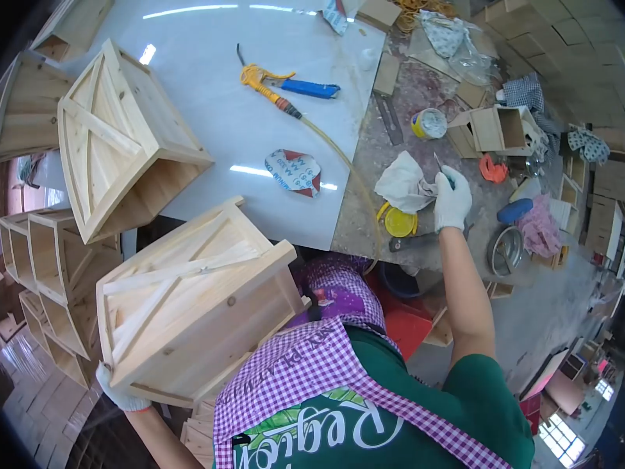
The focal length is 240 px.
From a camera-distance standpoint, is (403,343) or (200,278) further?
(403,343)

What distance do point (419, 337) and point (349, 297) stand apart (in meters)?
0.699

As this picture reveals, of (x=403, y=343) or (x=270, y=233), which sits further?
(x=403, y=343)

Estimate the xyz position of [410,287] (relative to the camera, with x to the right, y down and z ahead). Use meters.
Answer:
(0.457, 0.246, 1.039)

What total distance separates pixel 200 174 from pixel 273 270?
0.311m

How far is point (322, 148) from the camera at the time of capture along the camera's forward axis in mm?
513

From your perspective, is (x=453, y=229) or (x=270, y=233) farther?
(x=270, y=233)

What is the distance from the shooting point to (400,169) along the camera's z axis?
1.802 ft

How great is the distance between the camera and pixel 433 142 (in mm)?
547

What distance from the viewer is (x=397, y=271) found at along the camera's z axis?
1.010m

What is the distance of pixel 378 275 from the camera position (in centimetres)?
100.6

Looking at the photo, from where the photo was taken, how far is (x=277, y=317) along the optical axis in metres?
0.444

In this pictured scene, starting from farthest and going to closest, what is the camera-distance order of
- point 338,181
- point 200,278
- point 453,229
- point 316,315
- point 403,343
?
1. point 403,343
2. point 338,181
3. point 316,315
4. point 453,229
5. point 200,278

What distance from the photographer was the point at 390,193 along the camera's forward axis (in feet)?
1.824

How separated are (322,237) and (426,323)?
77.5 centimetres

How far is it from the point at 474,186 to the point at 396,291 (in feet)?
1.993

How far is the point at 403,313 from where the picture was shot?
969 mm

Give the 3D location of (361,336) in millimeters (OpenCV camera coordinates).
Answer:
(78, 165, 359)

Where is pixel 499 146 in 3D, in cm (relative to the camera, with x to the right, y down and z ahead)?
(40.4, -19.9, 38.2)

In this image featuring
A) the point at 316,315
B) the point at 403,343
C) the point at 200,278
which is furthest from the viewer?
the point at 403,343

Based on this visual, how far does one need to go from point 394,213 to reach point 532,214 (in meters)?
0.562

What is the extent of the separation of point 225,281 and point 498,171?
761 millimetres

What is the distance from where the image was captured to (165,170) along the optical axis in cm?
45.8
